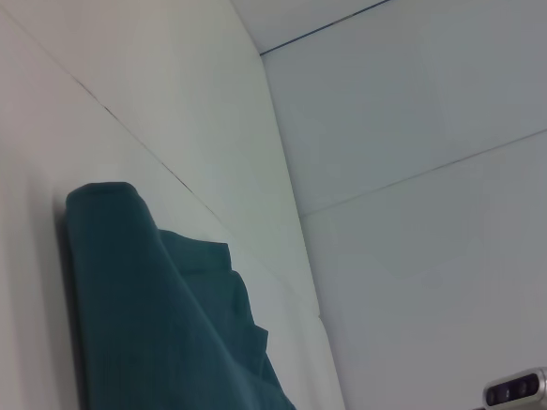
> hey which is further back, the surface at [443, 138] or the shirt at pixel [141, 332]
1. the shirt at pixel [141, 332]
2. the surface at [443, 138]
2
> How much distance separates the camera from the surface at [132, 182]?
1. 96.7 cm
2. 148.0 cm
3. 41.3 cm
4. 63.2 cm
3
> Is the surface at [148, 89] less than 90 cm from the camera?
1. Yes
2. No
1
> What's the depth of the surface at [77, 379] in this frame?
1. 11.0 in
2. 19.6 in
1
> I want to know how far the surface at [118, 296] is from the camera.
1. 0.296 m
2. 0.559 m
1
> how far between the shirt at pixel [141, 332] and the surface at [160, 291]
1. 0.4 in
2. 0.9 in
2
